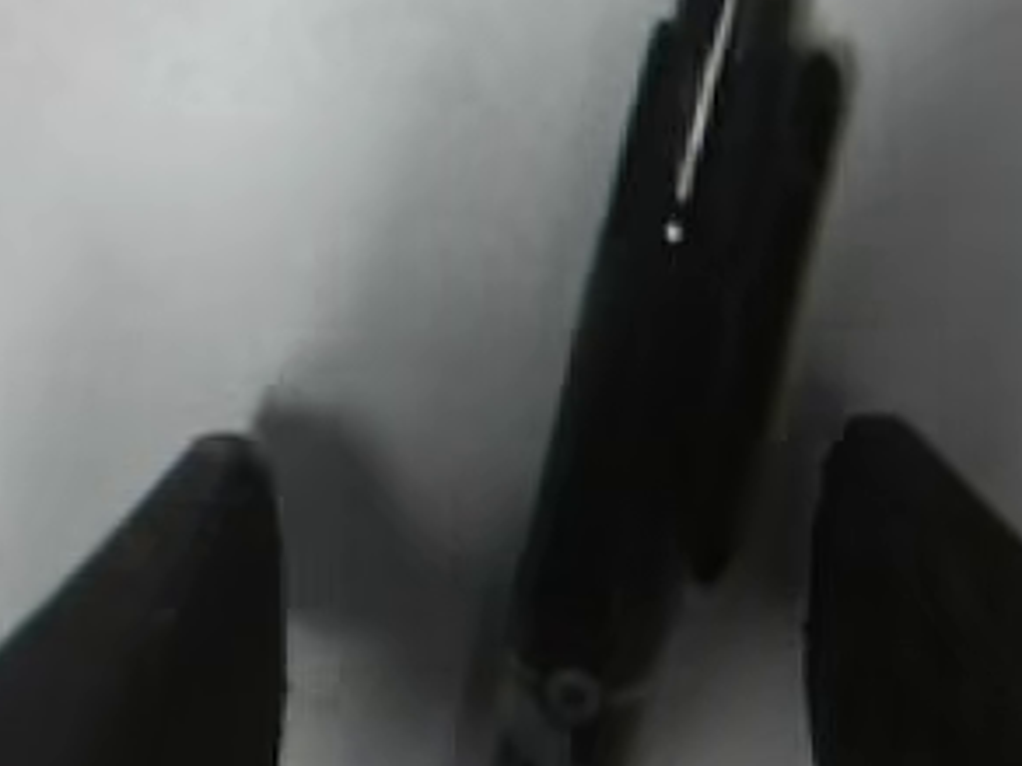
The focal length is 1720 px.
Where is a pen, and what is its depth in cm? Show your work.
Position in the image: (677, 344)
Endpoints: (529, 521), (719, 569)
Size in the image = √((719 − 529)² + (569 − 521)²) = 196 px
Physical size ≈ 1.3 cm
Depth = focal length × physical size ÷ size in the image = 1720 × 1.3 ÷ 196 = 11.4 cm
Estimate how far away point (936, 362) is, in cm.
11.5
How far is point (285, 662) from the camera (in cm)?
11.9
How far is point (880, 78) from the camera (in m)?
0.109
